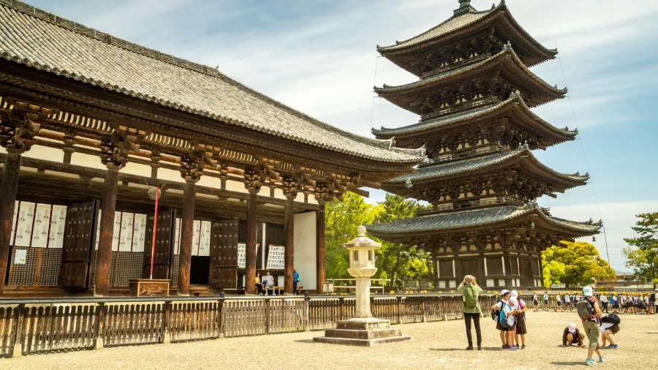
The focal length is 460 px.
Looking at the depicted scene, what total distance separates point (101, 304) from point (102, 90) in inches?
187

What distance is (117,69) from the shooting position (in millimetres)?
13344

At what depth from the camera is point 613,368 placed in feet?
25.8

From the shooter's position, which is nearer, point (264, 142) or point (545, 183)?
point (264, 142)

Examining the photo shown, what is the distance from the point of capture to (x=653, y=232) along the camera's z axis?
52938mm

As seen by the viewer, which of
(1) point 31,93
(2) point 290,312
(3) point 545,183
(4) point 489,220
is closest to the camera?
(1) point 31,93

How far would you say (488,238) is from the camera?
26.4 metres

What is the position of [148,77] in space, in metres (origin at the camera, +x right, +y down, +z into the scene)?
(-5.50, -3.27, 14.16)

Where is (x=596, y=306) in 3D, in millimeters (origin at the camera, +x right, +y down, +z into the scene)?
(4899, 2212, 8477)

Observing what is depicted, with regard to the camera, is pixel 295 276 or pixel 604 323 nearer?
pixel 604 323

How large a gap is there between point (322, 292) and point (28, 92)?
10.9 metres

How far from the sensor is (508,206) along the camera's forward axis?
86.2ft

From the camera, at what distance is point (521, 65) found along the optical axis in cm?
2786

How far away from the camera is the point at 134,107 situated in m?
10.8

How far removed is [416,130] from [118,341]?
2292 centimetres

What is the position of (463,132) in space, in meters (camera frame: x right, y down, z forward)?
(8.40, -3.27, 29.02)

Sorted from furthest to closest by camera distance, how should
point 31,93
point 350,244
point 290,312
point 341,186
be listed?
point 341,186, point 290,312, point 350,244, point 31,93

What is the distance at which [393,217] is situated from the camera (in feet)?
159

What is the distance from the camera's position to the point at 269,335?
12969 mm

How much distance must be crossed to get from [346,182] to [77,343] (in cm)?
983

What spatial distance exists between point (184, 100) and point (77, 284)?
5.82 meters

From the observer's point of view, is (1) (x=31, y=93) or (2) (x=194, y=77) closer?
(1) (x=31, y=93)

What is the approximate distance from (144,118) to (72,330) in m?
4.96
